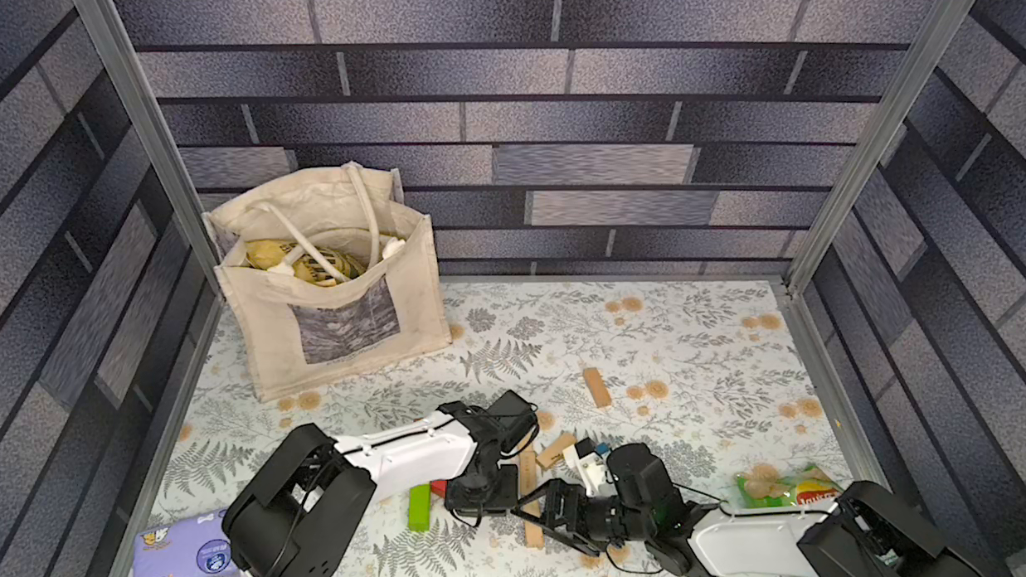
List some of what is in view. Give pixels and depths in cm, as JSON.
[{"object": "green wooden block", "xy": [420, 496], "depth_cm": 91.4}, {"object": "natural block with engraved numbers", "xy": [529, 467], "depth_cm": 96.1}, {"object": "yellow items inside bag", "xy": [263, 254], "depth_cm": 92.3}, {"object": "rightmost natural wooden block", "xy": [596, 385], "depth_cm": 107.2}, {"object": "green chips bag", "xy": [760, 486], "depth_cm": 88.0}, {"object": "beige canvas tote bag", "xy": [326, 273], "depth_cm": 91.2}]
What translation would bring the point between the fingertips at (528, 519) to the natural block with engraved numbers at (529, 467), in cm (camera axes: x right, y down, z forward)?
0.9, -5.6, 9.1
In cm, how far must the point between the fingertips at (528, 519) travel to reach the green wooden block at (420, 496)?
16.9
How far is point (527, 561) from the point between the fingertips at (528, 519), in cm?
6.4
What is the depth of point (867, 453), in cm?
104.4
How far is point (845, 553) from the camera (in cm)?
47.6
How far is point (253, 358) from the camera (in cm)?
98.6
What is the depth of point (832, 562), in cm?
47.3
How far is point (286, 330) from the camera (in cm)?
94.2
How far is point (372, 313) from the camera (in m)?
0.95
